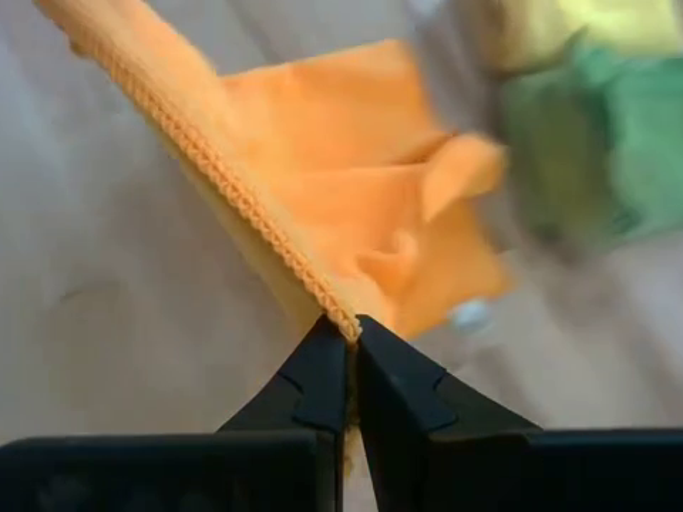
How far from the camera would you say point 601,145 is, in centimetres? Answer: Roughly 25cm
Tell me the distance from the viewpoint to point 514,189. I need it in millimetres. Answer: Roughly 319mm
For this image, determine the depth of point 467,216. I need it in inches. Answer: Roughly 12in
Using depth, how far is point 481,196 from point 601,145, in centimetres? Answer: Roughly 8cm
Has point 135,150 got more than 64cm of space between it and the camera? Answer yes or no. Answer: No
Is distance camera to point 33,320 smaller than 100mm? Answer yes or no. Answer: No
